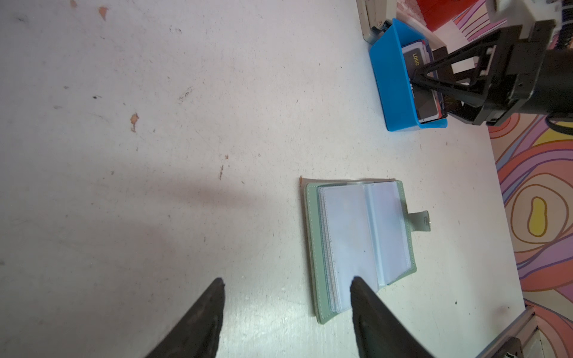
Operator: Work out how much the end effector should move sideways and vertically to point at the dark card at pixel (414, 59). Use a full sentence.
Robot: The horizontal and vertical correction to target the dark card at pixel (414, 59) is 171 mm right and 98 mm up.
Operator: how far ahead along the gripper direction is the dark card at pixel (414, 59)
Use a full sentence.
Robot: The remaining forward travel before the fingers are even with the dark card at pixel (414, 59) is 238 mm.
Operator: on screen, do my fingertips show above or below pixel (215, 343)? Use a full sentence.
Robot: In the image, the fingertips are above pixel (215, 343).
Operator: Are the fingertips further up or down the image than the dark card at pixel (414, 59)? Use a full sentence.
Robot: The fingertips are further down in the image.
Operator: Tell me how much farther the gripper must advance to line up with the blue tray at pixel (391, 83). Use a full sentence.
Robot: Only counting the approach direction, the blue tray at pixel (391, 83) is forward of the fingertip plane by 214 mm.
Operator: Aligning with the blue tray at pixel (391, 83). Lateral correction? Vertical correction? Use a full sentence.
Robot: The horizontal and vertical correction to target the blue tray at pixel (391, 83) is 136 mm right and 72 mm up.
